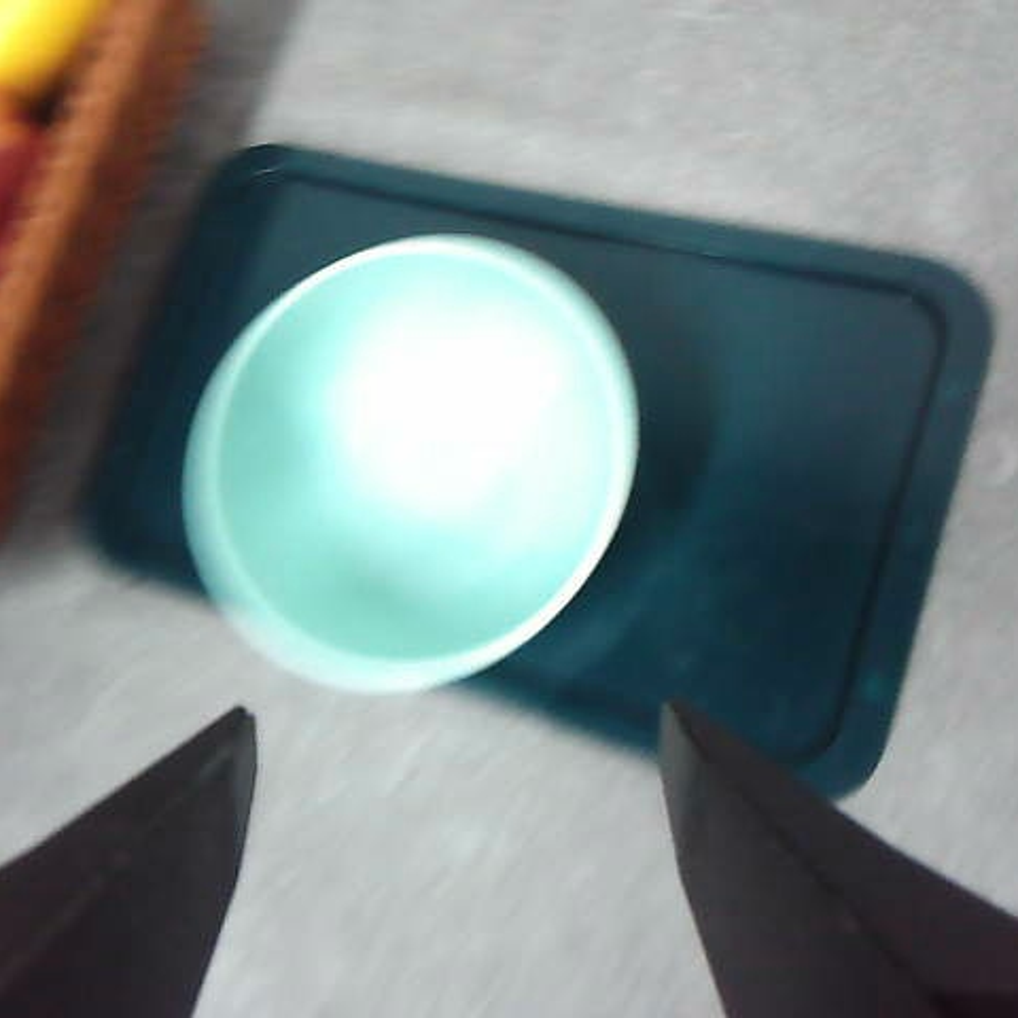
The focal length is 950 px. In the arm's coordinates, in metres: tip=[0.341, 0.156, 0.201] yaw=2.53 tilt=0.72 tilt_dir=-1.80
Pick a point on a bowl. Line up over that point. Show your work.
Bowl: at (410, 454)
Where the gripper would land: (634, 768)
Offset right in the image ≈ -0.067 m
Offset up in the image ≈ 0.099 m
Image right, in the arm's axes = (cos(yaw), sin(yaw)) = (cos(2.53), sin(2.53)) = (-0.819, 0.574)
Image up, in the arm's axes = (-sin(yaw), cos(yaw)) = (-0.574, -0.819)
Move = offset right × image right + offset up × image up = -0.067 × (-0.819, 0.574) + 0.099 × (-0.574, -0.819) = (-0.002, -0.120) m
New position = tip + move = (0.341, 0.156) + (-0.002, -0.120) = (0.339, 0.036) m
Distance to move = √((-0.002)² + (-0.120)²) = 0.120 m
Lined up before moving (within 0.02 m)? 0.120 ≥ 0.02, so no
